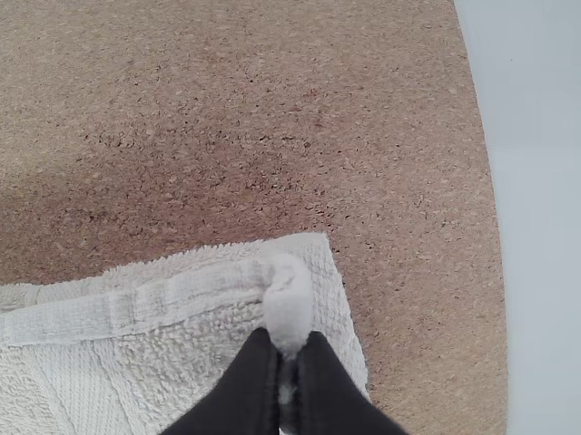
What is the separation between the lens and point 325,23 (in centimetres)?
15.7

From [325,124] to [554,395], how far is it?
13.3cm

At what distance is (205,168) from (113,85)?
4.3cm

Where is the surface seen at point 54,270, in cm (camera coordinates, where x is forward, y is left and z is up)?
(14.2, 7.7, -1.3)

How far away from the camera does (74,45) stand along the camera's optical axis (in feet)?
0.48

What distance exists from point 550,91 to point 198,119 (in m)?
0.13

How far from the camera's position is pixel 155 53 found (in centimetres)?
15.0

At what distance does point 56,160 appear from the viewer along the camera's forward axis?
0.472 ft

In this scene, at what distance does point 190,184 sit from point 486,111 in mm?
105

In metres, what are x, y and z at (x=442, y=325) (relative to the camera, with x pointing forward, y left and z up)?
(0.154, -0.047, -0.032)

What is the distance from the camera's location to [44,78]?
14.5 cm

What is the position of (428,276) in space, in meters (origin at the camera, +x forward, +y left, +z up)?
(0.155, -0.042, -0.015)

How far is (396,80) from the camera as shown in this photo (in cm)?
15.8

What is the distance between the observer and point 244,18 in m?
0.15

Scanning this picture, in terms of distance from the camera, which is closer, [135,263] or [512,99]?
[135,263]

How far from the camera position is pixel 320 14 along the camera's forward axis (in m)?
0.16

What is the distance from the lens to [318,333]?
9.1 centimetres

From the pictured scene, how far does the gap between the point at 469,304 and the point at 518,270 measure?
23 mm
